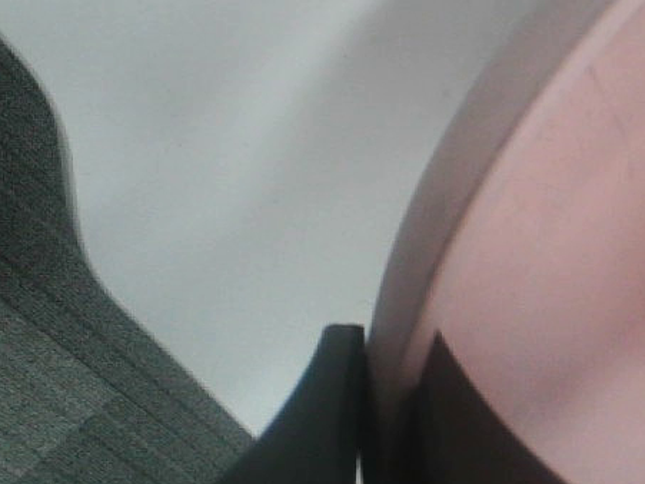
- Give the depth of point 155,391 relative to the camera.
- Roughly 130.9 centimetres from the viewpoint.
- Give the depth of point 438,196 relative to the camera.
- Roughly 8.6 centimetres from the viewpoint.
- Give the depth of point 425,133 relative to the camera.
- Roughly 22.1 centimetres from the viewpoint.
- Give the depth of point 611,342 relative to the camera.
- Roughly 12.7 centimetres from the viewpoint.
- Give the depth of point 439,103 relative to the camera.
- Roughly 21.9 centimetres from the viewpoint.
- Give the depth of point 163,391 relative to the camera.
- Roughly 131.7 centimetres from the viewpoint.
